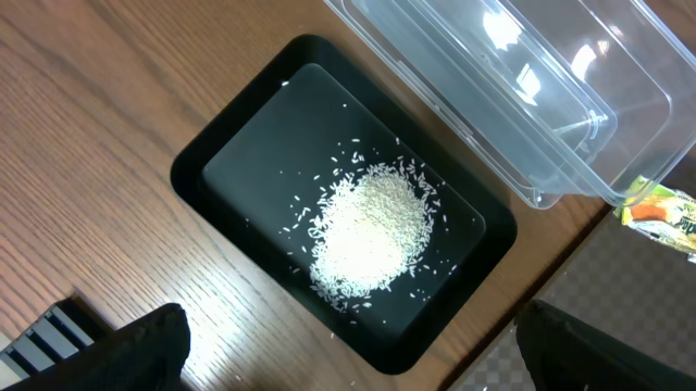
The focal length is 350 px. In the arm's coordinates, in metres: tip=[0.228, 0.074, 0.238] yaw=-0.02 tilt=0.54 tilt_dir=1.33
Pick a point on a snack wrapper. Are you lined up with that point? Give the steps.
Snack wrapper: at (660, 217)
Going straight down, the gripper lands at: (315, 247)
Error right in the image: about 0.351 m
Error up in the image: about 0.031 m
Image right, in the arm's axes = (cos(yaw), sin(yaw)) = (cos(-0.02), sin(-0.02)) = (1.000, -0.020)
Image up, in the arm's axes = (-sin(yaw), cos(yaw)) = (0.020, 1.000)
Move = error right * image right + error up * image up = 0.351 * (1.000, -0.020) + 0.031 * (0.020, 1.000) = (0.352, 0.024) m
Target = tip + move = (0.228, 0.074) + (0.352, 0.024) = (0.580, 0.098) m
Distance to move = sqrt(0.352^2 + 0.024^2) = 0.353 m
Lined up (within 0.02 m)? 0.353 >= 0.02, so no
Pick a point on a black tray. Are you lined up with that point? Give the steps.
Black tray: at (310, 106)
Going straight down, the gripper lands at: (315, 247)
Error right in the image: about -0.007 m
Error up in the image: about 0.138 m
Image right, in the arm's axes = (cos(yaw), sin(yaw)) = (cos(-0.02), sin(-0.02)) = (1.000, -0.020)
Image up, in the arm's axes = (-sin(yaw), cos(yaw)) = (0.020, 1.000)
Move = error right * image right + error up * image up = -0.007 * (1.000, -0.020) + 0.138 * (0.020, 1.000) = (-0.004, 0.138) m
Target = tip + move = (0.228, 0.074) + (-0.004, 0.138) = (0.224, 0.212) m
Distance to move = sqrt((-0.004)^2 + 0.138^2) = 0.138 m
Lined up (within 0.02 m)? 0.138 >= 0.02, so no
